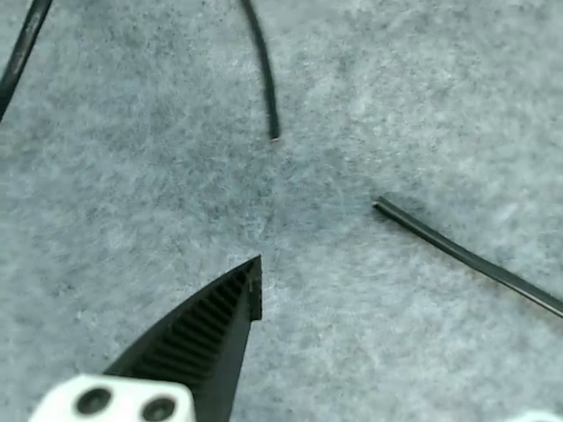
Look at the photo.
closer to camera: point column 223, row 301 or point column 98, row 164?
point column 223, row 301
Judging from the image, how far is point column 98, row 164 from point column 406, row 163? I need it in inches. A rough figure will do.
about 5 in
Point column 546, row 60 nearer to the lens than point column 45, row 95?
yep
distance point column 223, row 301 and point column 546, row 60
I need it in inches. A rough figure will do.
about 5 in
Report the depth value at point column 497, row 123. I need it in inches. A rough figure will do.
about 5 in
